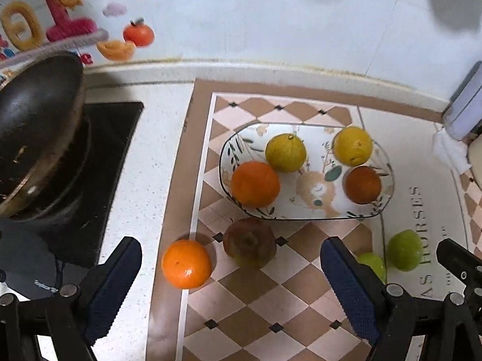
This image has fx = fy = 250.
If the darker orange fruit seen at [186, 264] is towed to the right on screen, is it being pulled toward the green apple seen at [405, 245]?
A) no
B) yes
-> B
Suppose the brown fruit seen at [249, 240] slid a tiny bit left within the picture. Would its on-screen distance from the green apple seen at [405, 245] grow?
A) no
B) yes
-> B
